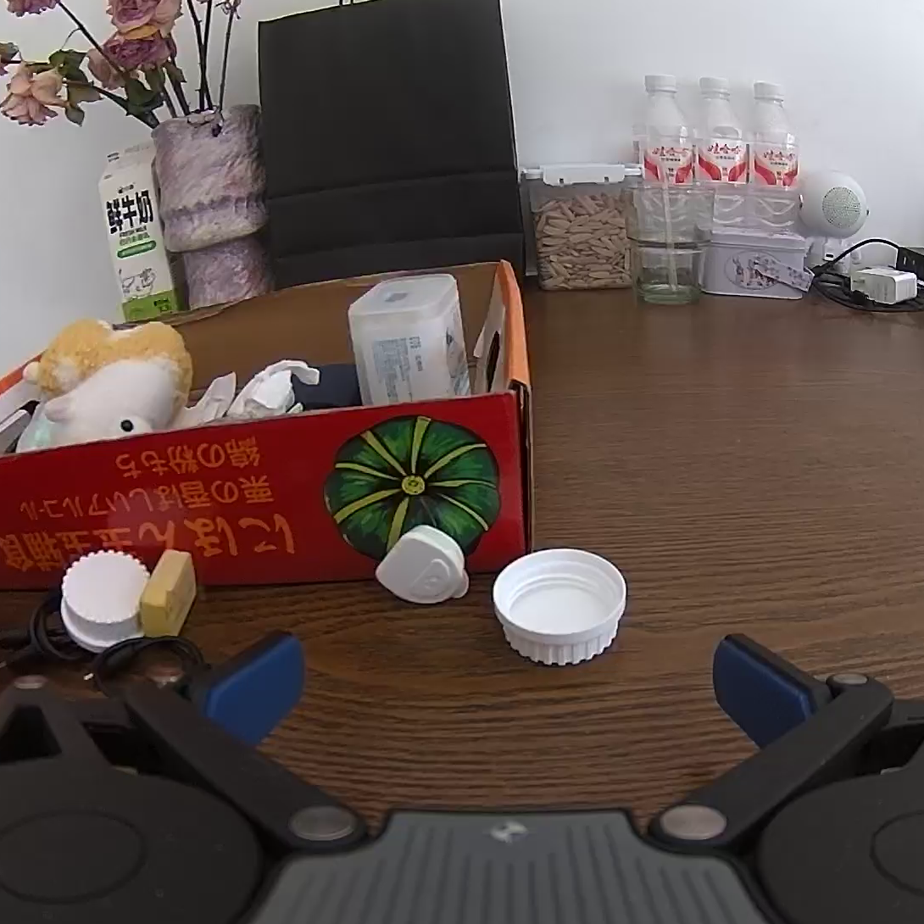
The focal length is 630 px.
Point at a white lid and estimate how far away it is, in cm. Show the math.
Position in the image: (559, 601)
Edges: (495, 606), (624, 606)
Apparent span = 624 - 495 = 129 px
True span: about 3.9 cm
Depth = focal length * true span / apparent span = 630 * 3.9 / 129 = 19.0 cm
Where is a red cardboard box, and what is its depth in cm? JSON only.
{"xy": [266, 502], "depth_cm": 20.5}
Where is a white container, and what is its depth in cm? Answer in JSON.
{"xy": [408, 321], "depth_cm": 24.9}
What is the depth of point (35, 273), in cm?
68.7
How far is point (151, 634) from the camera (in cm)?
19.5
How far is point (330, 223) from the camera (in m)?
0.563
